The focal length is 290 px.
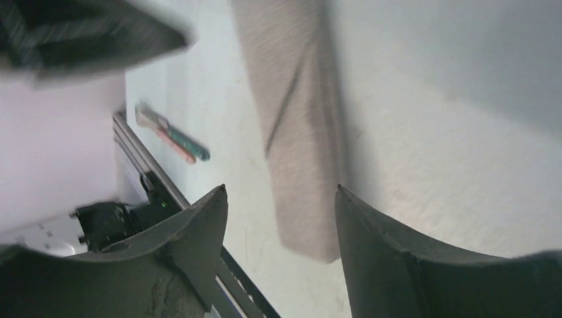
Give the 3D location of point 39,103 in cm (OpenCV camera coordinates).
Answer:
(-48.5, -11.0, 56.2)

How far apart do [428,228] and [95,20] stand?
0.26 m

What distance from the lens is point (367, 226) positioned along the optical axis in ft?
0.30

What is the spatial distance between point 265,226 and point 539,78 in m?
0.28

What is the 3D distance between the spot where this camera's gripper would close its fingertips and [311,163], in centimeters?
10.2

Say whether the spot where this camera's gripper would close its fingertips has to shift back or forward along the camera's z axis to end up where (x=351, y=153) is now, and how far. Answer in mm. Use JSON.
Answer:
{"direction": "forward", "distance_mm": 84}

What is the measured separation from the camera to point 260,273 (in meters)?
0.37

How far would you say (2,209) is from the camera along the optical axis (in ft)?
2.04

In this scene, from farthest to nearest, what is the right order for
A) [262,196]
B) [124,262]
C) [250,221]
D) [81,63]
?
1. [250,221]
2. [262,196]
3. [81,63]
4. [124,262]

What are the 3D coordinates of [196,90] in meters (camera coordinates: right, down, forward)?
(-0.117, -0.092, 0.384)

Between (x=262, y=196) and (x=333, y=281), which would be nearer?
(x=333, y=281)

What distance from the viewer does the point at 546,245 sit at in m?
0.16

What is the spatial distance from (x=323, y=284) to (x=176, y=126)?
0.32 meters

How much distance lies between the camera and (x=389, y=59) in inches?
7.66

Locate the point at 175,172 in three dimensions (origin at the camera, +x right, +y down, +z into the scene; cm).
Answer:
(-18.6, 2.3, 49.2)

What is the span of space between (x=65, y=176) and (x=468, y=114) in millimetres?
815

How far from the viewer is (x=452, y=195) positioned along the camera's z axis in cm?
18.5

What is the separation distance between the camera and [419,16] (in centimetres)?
17.6

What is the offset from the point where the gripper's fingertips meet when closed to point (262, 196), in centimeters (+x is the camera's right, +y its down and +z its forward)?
(-2.2, 2.6, 18.2)

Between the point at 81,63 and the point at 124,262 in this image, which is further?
the point at 81,63

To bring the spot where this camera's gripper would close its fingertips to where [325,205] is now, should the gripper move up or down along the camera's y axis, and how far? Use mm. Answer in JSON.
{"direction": "down", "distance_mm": 23}

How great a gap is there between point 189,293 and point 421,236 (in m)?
0.07

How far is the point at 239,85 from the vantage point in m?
0.32

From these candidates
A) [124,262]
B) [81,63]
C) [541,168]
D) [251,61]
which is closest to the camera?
[124,262]

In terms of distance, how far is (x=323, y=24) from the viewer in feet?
0.74

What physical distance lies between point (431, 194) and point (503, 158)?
0.05 metres

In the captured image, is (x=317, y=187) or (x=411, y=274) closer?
(x=411, y=274)
